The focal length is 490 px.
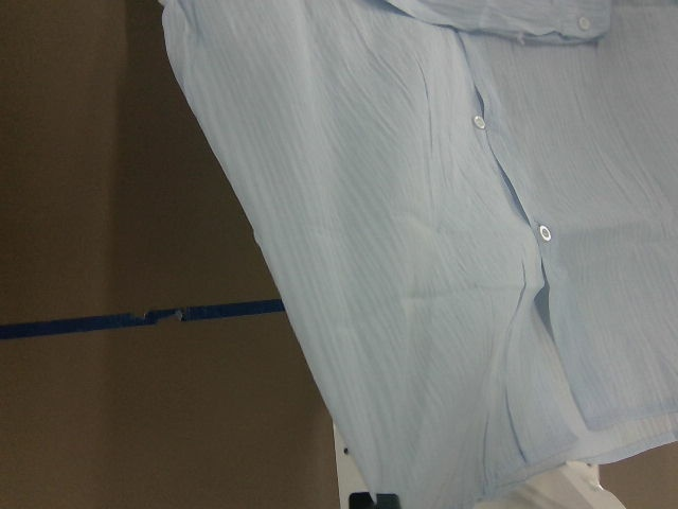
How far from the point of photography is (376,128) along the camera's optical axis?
30.0 centimetres

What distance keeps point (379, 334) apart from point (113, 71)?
257mm

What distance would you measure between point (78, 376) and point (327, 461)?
0.18 m

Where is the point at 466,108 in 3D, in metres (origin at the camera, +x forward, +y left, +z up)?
(0.347, -0.090, 0.105)

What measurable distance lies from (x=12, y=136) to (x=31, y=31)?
0.235 ft

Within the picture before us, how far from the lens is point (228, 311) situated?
0.34m

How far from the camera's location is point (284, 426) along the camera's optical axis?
1.145 ft

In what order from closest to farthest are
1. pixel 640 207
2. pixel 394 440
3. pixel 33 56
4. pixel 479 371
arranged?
pixel 394 440 < pixel 479 371 < pixel 33 56 < pixel 640 207

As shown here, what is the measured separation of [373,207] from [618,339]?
0.696 feet

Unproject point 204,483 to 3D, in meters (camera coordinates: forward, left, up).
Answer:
(0.332, 0.091, -0.152)

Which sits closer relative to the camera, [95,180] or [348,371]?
[348,371]

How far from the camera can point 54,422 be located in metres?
0.31

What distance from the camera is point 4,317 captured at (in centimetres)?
31.2

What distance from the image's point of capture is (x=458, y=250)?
12.30 inches

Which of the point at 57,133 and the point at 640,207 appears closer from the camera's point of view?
the point at 57,133

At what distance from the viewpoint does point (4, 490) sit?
0.30 metres

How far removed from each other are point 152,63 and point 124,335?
0.621 ft

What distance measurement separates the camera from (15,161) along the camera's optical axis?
12.50 inches

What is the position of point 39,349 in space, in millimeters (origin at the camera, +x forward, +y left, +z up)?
(309, 188, -58)

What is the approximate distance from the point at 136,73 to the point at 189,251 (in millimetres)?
129

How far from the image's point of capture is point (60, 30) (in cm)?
32.8

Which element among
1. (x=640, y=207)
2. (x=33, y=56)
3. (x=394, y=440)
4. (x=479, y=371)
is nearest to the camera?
(x=394, y=440)

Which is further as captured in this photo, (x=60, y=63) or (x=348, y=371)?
(x=60, y=63)
